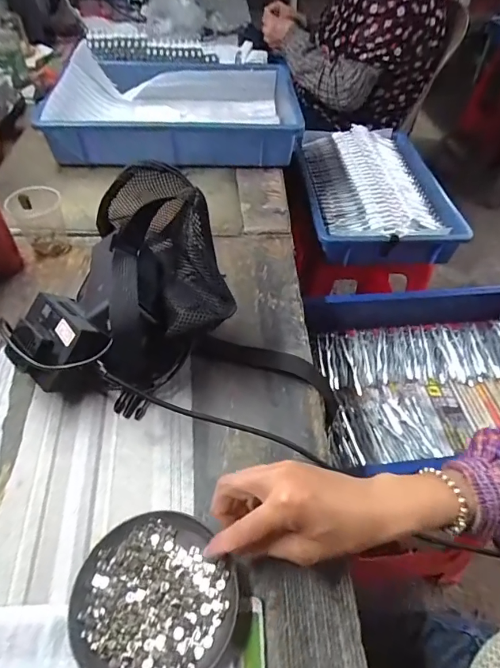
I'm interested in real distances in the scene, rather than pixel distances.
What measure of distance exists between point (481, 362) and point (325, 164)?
0.52 metres

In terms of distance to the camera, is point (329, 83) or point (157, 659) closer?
point (157, 659)

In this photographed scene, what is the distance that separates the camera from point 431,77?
104.1cm

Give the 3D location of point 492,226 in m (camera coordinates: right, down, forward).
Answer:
(0.979, -0.434, 1.673)

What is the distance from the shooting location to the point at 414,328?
0.69m

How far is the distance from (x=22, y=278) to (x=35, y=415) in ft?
0.69

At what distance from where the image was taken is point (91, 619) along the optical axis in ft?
0.98

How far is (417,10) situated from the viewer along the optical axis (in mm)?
915

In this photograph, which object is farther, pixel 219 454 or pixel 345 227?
pixel 345 227

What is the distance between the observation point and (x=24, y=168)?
71.9 centimetres

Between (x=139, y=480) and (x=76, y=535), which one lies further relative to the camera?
(x=139, y=480)

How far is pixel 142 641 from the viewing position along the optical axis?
29.1 cm

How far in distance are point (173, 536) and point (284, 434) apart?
0.14 metres

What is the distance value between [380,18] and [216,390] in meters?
0.94

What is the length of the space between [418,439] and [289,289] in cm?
26.7

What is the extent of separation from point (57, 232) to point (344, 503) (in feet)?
1.65

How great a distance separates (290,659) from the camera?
0.986 ft

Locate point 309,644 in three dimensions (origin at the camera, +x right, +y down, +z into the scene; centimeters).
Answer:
(4.3, 22.6, 30.6)

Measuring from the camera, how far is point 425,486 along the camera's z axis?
0.32 metres

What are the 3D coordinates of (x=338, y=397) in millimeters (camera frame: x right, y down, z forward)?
(129, 91, 606)

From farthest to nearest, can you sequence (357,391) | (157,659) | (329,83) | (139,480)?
(329,83), (357,391), (139,480), (157,659)

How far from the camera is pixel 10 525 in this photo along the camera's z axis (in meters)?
0.35

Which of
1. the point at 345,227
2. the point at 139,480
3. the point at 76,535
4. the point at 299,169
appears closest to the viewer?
the point at 76,535
